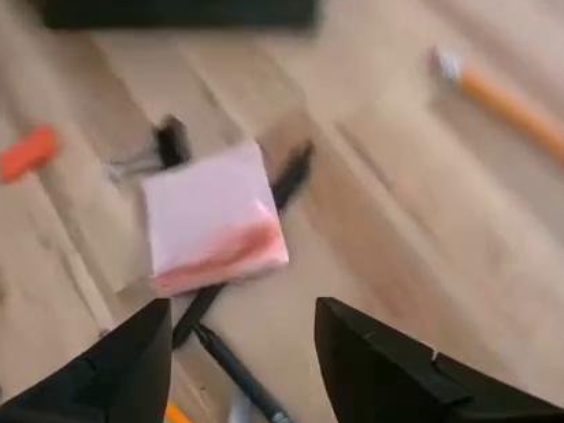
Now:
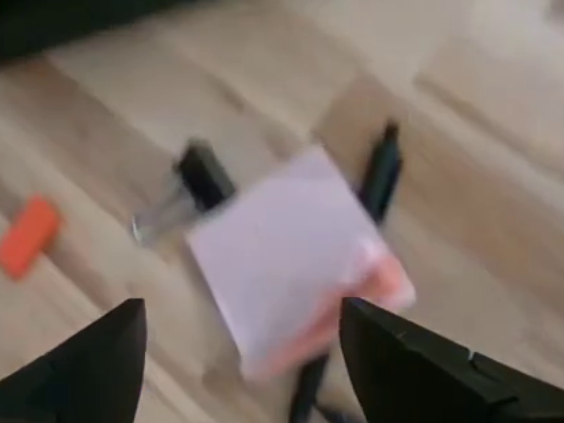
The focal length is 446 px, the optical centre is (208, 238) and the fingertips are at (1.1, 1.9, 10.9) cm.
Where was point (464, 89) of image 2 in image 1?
[364, 137]
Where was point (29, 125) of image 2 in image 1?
[60, 75]
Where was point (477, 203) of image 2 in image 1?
[349, 212]
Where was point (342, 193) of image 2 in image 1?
[263, 182]
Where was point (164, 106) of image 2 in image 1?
[161, 89]
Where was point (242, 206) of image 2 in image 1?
[192, 171]
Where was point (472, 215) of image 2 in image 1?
[344, 220]
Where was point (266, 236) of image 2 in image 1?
[200, 196]
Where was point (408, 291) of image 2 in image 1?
[284, 255]
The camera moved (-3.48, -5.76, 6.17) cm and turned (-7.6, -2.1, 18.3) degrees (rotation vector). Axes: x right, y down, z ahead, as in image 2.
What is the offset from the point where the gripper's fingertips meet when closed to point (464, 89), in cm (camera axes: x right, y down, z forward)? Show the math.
Same point in image 1: (364, 137)
Lens distortion: small
Without the rotation = (364, 137) rotated by (7.6, 2.1, -18.3) degrees = (338, 22)
Disparity in x = 338 - 464 = -126 px
Pixels from centre = 338 - 208 = 130 px
Depth = (focal length × move right - pixels from centre × move ahead) / disparity = (446 × (-3.48) - 130 × 6.17) / (-126) = (-1552.08 - 802.1) / (-126) = -2354.18 / (-126) = 18.7 cm
Right of the camera ≈ 10.9 cm
Down from the camera ≈ -6.3 cm
Offset = (right, down, depth) - fingertips = (10.9, -6.3, 18.7) - (1.1, 1.9, 10.9) = (9.8, -8.2, 7.8) cm
Between the fingers? no
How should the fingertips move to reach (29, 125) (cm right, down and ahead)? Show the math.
Same point in image 1: (60, 75)
Lens distortion: small
Without the rotation = (60, 75) rotated by (7.6, 2.1, -18.3) degrees = (16, 64)
Disparity in y = 64 - 125 = -61 px
Pixels from centre = 64 - 238 = -174 px
Depth = (focal length × move down - pixels from centre × move ahead) / disparity = (446 × (-5.76) - (-174) × 6.17) / (-61) = (-2568.96 - (-1073.58)) / (-61) = -1495.38 / (-61) = 24.5 cm
Right of the camera = (x - centre x) × depth / focal length = (29 - 208) × 24.5 / 446 = -9.8 cm
Down from the camera = (y - centre y) × depth / focal length = (125 - 238) × 24.5 / 446 = -6.2 cm
Offset = (right, down, depth) - fingertips = (-9.8, -6.2, 24.5) - (1.1, 1.9, 10.9) = (-10.9, -8.1, 13.6) cm
Between the fingers? no
